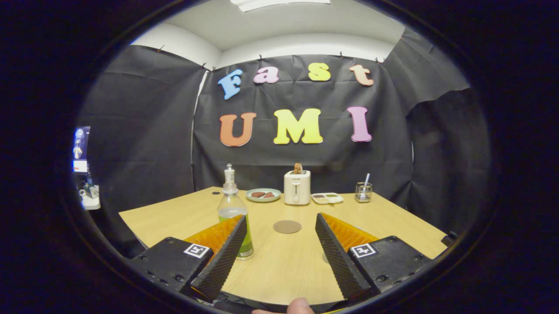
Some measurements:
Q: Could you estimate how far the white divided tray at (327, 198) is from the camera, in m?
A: 0.670 m
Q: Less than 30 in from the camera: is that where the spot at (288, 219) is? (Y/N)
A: Y
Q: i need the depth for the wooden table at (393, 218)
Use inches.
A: 14.2 in
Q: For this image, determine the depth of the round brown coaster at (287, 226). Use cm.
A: 41.3 cm
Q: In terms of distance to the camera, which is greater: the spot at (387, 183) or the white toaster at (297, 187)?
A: the spot at (387, 183)
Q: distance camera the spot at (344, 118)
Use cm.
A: 90.1 cm
